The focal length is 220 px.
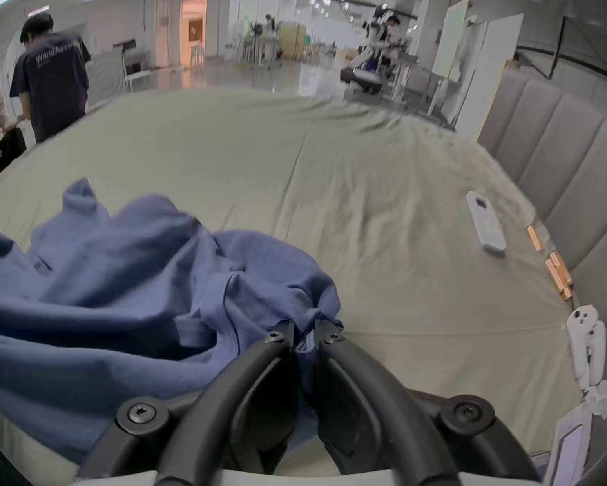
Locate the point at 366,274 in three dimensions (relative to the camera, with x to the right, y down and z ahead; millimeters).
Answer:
(66, 34, 227)

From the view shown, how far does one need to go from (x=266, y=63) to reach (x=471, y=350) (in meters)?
6.103

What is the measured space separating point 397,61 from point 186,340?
406.5cm

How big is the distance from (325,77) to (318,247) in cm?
480.9

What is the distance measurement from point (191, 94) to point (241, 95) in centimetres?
22.0

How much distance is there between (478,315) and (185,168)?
46.1cm

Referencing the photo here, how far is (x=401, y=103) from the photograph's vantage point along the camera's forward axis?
293.9cm

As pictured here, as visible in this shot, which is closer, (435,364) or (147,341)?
(147,341)

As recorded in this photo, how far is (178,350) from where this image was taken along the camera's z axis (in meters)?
0.129

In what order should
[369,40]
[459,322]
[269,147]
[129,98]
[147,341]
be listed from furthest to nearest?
[369,40] → [129,98] → [269,147] → [459,322] → [147,341]

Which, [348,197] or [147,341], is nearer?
[147,341]

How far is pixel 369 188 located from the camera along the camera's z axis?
325mm

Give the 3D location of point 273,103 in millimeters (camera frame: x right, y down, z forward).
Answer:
(-89, -406, 562)

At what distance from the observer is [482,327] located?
0.191 m

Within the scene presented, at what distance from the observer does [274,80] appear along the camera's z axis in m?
3.120

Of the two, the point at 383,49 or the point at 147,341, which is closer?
the point at 147,341

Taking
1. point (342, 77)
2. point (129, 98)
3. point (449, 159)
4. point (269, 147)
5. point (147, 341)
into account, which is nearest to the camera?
point (147, 341)

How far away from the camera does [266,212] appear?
0.883 feet

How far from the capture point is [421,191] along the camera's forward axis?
34.2 centimetres

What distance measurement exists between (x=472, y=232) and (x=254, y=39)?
20.883 ft

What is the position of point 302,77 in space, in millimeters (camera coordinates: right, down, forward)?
(-27, -3176, 3490)

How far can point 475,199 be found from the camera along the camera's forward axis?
1.127 ft

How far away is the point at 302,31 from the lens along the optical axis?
428.4cm
